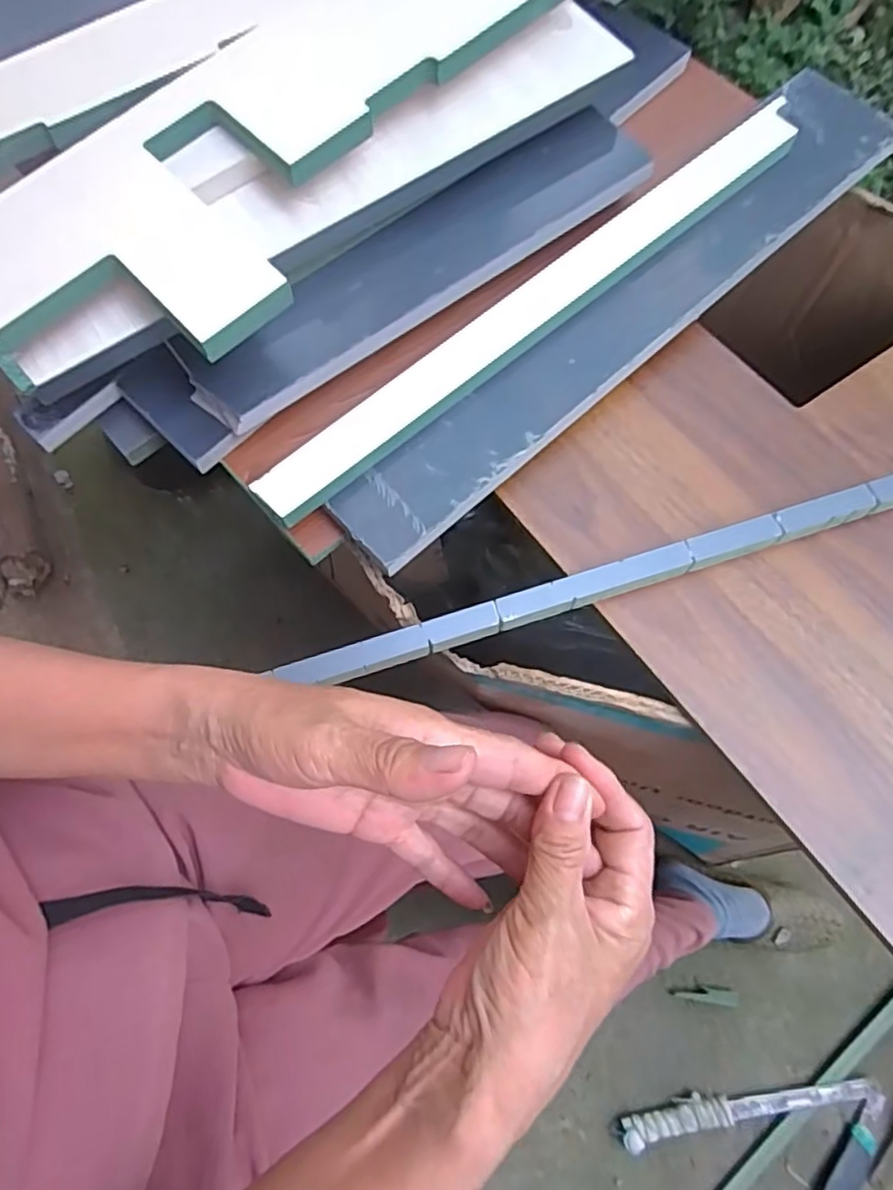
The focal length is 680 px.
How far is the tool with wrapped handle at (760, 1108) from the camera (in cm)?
79.1
